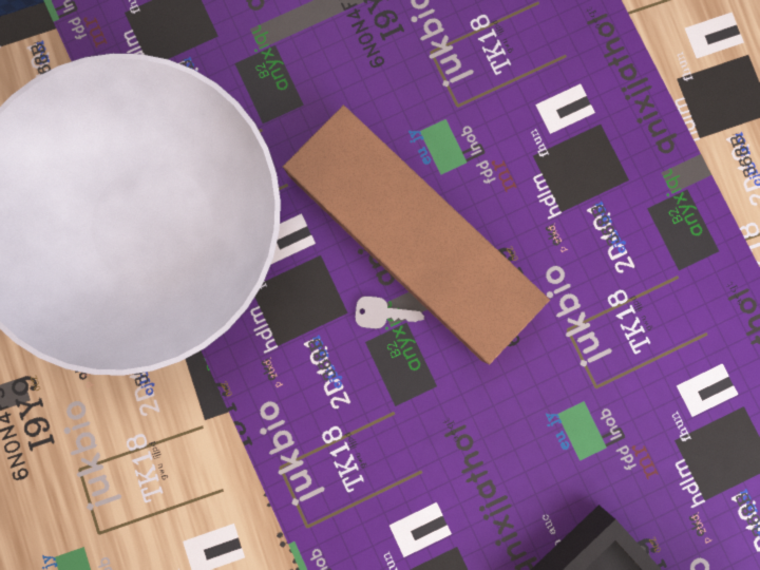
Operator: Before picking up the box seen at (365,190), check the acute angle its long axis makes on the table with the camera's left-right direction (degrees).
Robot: 44°
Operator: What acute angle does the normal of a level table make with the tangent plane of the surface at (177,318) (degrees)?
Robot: 50°
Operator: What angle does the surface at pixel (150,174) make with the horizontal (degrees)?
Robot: 0°
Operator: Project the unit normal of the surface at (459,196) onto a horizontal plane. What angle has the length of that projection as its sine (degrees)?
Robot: 0°
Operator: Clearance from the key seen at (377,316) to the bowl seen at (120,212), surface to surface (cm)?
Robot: 6.6 cm
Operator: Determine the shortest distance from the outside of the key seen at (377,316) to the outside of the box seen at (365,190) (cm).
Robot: 0.4 cm
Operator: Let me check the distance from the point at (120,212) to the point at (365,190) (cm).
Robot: 16.2 cm
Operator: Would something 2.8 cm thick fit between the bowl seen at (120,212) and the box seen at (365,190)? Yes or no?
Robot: no
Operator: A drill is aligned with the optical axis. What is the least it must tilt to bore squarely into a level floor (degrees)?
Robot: 3°
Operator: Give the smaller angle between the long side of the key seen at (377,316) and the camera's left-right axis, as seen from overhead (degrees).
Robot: 6°
